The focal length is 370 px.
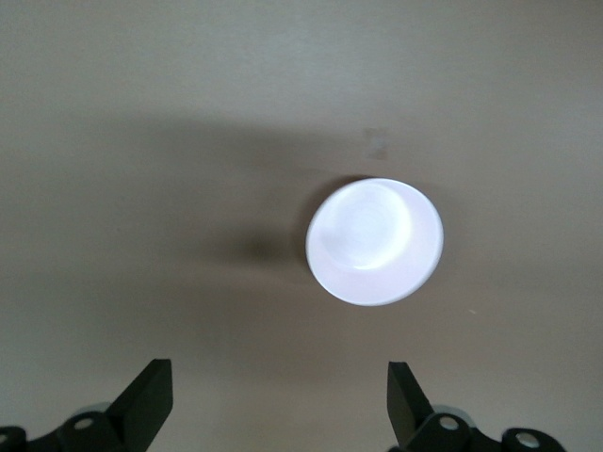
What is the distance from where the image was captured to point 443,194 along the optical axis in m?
0.339

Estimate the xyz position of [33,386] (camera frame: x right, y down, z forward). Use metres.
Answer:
(-0.281, 0.163, 0.376)

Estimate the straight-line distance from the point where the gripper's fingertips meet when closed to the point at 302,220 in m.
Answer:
0.192

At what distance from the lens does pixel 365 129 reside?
31.3cm

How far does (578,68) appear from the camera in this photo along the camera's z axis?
308 mm

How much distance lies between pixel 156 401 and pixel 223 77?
244 millimetres

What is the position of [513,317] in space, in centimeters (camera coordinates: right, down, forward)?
(22.2, 9.4, 38.6)

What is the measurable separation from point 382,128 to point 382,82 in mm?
37

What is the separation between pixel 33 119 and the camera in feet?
0.961

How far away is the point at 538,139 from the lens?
32.6cm

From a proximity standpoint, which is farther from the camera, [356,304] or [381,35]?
[356,304]

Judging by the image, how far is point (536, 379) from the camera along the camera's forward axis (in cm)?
41.3

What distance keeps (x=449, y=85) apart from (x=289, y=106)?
136 millimetres

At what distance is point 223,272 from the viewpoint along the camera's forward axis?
350 millimetres

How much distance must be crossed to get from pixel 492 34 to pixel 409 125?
95 mm

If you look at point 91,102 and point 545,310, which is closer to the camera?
point 91,102

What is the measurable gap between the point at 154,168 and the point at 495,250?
1.082ft

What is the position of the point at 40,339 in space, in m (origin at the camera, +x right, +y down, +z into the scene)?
(-0.263, 0.109, 0.360)

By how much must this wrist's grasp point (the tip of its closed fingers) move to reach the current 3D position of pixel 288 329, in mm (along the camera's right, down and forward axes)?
(-5, 38, 205)

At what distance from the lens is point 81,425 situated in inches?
4.00

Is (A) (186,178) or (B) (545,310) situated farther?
(B) (545,310)

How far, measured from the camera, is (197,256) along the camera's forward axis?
1.127 ft

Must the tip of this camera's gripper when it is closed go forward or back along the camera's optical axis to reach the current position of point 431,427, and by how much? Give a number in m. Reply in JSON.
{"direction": "back", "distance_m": 0.062}

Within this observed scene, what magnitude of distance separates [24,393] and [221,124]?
0.347m

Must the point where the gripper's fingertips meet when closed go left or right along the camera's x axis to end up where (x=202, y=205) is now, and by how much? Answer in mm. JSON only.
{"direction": "left", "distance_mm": 81}
